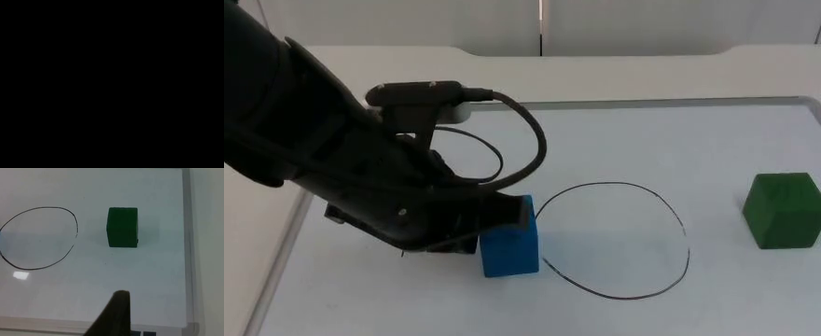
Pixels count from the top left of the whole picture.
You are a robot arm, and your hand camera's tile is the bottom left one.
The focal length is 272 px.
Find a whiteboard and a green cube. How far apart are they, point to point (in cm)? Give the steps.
Whiteboard: pixel (186, 233), depth ≈ 48.5 cm
Green cube: pixel (123, 228), depth ≈ 42.8 cm
Offset across the image ≈ 11.0 cm
Depth offset = 48.5 − 42.8 = 5.7 cm
Straight-line distance = √(offset across the image² + depth offset²) = √(11.0² + 5.7²) = 12.4 cm
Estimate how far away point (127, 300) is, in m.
0.105
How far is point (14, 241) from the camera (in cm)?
48.9
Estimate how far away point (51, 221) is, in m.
0.516
